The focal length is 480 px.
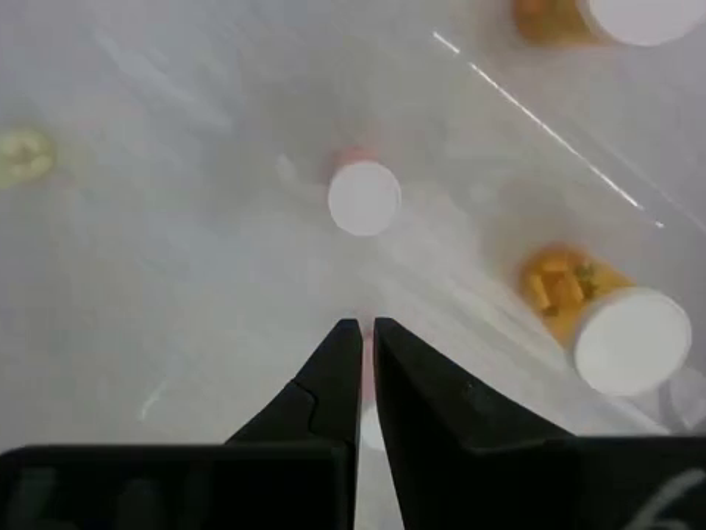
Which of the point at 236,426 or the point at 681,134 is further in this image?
the point at 236,426

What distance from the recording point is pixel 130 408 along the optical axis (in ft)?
0.85

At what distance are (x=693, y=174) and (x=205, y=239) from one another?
224 millimetres

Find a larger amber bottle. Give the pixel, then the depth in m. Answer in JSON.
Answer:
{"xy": [603, 320], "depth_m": 0.178}

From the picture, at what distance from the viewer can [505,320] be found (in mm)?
248

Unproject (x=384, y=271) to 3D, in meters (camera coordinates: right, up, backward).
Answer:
(0.015, -0.003, -0.234)

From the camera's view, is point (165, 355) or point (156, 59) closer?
point (156, 59)

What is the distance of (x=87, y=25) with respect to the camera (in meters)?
0.19

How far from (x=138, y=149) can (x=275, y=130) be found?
6.1 cm

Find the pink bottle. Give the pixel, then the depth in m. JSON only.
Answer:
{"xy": [364, 195], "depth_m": 0.162}

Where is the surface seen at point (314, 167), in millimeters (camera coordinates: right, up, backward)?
(-18, 43, -212)

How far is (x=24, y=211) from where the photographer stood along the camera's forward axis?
0.22 meters

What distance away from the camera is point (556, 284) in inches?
8.99

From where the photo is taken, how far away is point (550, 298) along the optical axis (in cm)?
23.3

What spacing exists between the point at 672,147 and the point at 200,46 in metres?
0.21

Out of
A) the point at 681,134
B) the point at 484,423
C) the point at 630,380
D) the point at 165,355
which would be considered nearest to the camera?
the point at 484,423

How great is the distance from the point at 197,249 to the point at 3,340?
0.397ft

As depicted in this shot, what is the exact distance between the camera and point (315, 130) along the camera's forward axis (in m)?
0.21

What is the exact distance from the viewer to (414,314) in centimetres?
24.4
